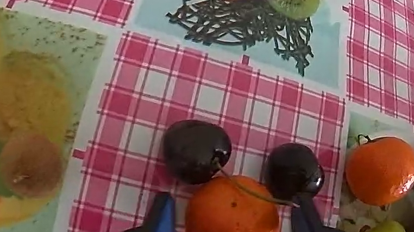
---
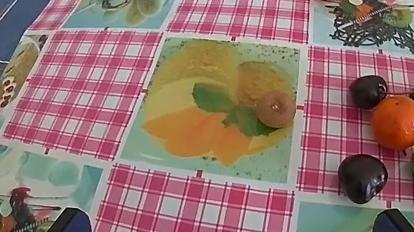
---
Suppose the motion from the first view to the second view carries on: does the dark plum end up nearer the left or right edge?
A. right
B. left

A.

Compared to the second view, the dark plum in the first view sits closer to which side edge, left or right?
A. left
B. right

A.

